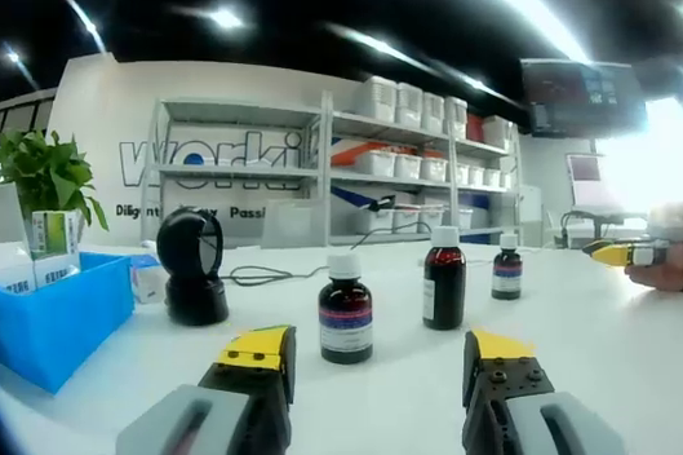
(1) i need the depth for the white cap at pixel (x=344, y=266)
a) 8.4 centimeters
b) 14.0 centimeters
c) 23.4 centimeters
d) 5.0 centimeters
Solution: c
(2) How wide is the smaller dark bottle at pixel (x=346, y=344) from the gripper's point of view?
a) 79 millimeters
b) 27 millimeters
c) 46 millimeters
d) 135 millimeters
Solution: c
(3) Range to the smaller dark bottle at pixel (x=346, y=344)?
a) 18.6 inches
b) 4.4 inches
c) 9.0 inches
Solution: c
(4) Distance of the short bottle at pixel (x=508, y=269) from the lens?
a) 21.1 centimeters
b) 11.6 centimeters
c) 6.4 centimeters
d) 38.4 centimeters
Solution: d
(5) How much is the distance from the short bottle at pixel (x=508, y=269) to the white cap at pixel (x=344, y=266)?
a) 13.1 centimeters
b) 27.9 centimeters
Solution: b
